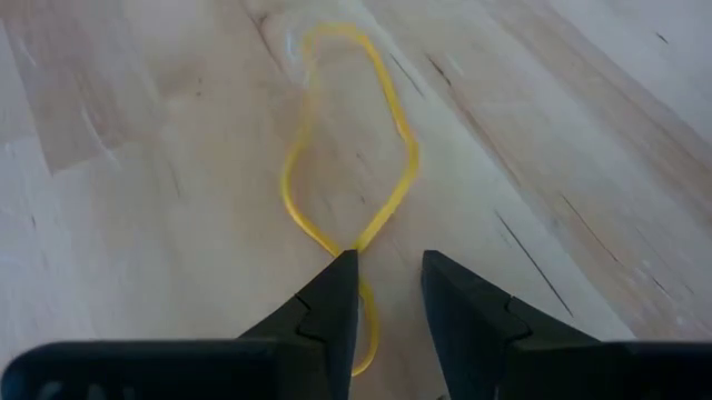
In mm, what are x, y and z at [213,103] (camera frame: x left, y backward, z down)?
(50, -122, -34)

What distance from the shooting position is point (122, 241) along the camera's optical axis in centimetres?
10.5

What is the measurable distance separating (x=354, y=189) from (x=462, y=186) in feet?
0.11

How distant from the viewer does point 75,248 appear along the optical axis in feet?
0.34

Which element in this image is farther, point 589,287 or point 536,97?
point 536,97

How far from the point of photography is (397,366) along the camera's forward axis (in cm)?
9.4

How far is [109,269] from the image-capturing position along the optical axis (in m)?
0.10

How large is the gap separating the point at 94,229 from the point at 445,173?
10.8 cm

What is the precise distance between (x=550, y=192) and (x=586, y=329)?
0.133 ft

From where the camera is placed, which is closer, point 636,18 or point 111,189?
point 111,189

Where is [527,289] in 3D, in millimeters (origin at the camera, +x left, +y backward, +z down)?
(-48, -101, 24)

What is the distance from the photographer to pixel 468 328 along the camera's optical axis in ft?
0.24

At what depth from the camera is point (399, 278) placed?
0.335 ft

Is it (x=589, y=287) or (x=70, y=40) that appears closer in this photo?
(x=589, y=287)

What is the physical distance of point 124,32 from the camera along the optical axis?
5.25 inches

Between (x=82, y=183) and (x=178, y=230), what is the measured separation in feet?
0.12

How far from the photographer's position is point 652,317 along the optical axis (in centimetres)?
9.9
